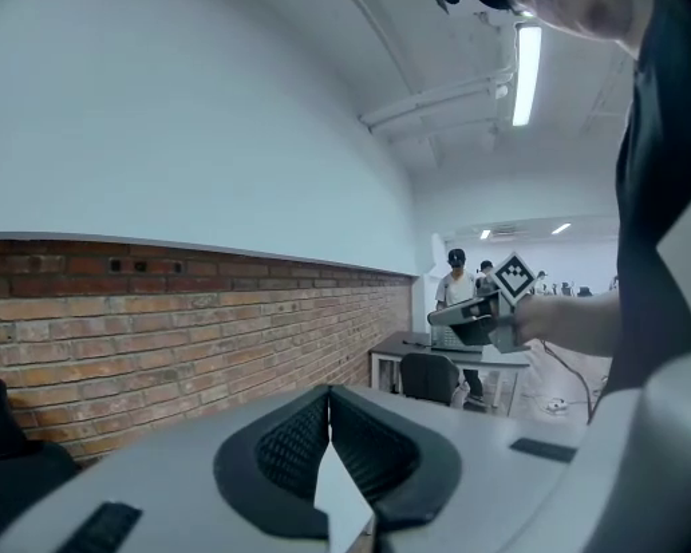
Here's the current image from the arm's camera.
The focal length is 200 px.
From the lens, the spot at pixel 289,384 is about 906 mm away.
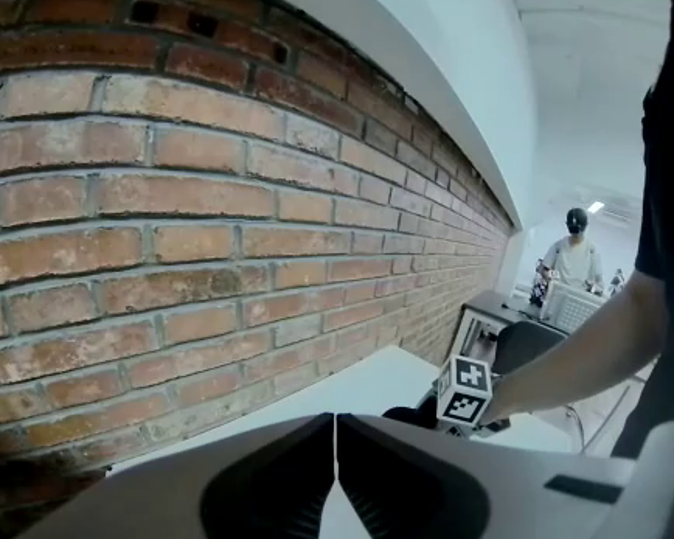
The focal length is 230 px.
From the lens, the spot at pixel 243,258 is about 338 mm away.
